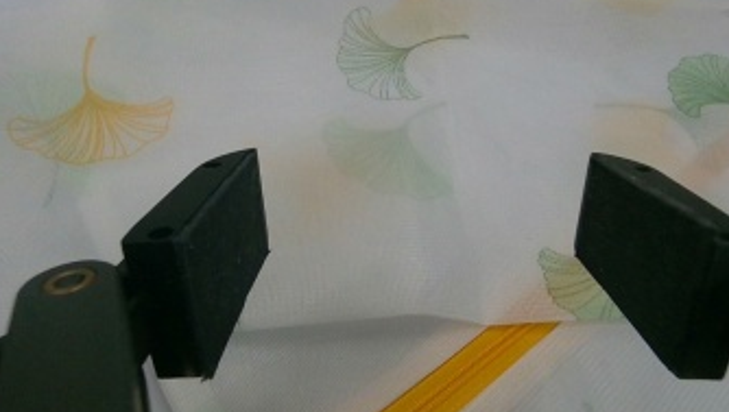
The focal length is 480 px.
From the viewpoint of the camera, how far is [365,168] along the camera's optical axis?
0.598 feet

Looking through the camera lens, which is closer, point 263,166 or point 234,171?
point 234,171

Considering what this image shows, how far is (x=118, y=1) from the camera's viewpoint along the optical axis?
0.797 feet

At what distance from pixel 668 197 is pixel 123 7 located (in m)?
0.255

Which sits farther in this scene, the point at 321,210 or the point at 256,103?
the point at 256,103

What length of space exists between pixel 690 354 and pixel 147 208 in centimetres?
16.4

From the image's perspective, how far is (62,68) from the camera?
0.213 metres

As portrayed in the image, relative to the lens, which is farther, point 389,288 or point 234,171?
point 389,288

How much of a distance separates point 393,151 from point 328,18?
0.308ft

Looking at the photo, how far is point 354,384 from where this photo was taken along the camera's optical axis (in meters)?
0.137

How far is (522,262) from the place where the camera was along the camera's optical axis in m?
0.159

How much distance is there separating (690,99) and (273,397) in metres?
0.211

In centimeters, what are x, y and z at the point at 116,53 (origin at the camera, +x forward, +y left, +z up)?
(21.9, 11.2, 7.0)

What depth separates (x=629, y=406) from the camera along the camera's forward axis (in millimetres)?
133

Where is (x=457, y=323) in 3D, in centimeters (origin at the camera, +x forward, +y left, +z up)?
(14.8, -2.9, -3.7)

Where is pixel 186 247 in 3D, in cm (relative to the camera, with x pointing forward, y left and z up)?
(7.4, 2.7, -0.6)

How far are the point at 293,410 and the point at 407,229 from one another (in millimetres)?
68

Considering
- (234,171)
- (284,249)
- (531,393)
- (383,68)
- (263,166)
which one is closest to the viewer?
(234,171)

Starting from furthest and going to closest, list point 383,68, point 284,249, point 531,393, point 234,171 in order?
point 383,68, point 284,249, point 531,393, point 234,171

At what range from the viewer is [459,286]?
15.5 cm

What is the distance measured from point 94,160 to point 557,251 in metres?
0.174

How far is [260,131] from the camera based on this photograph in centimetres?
19.3

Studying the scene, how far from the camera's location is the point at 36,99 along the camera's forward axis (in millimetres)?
202
